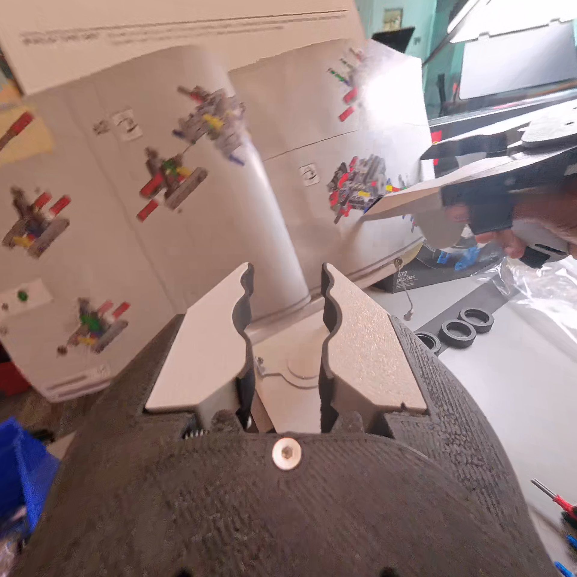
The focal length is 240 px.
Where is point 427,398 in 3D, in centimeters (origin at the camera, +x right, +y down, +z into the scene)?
(3.7, 3.0, 6.5)

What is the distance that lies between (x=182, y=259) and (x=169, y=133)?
0.281ft

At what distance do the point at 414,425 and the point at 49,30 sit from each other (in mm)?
291

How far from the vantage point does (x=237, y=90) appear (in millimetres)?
188

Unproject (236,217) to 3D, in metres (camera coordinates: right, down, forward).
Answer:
(-0.040, -0.055, 0.186)

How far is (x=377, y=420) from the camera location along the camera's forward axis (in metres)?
0.063

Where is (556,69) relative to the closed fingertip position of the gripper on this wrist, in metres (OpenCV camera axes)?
(0.395, -0.309, 0.205)

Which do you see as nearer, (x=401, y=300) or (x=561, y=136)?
(x=561, y=136)

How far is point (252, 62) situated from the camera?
199 mm

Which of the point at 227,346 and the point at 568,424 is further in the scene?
the point at 568,424

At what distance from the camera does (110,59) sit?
16.8 centimetres

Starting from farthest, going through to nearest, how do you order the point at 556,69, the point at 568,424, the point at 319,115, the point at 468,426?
the point at 556,69, the point at 568,424, the point at 319,115, the point at 468,426

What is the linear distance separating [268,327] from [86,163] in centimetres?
17.2

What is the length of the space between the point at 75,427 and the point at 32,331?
1406mm

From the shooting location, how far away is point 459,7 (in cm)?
31.5

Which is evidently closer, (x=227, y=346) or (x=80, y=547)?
(x=80, y=547)

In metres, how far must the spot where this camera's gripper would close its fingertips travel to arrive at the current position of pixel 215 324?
0.074

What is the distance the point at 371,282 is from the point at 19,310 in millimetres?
282

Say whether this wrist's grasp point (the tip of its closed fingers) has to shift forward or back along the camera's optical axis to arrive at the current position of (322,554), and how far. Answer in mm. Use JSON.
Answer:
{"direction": "back", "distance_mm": 114}

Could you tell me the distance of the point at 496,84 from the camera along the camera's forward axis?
14.14 inches

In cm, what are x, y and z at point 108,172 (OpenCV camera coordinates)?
(-12.3, -7.9, 16.5)

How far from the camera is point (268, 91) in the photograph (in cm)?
19.2

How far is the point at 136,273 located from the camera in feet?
0.589

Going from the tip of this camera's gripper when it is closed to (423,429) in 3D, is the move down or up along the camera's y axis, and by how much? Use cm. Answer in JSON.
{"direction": "down", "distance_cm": 4.8}

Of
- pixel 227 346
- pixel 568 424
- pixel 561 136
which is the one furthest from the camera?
pixel 568 424

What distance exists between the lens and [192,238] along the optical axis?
18.3 cm

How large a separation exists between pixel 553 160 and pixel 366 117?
14.5 cm
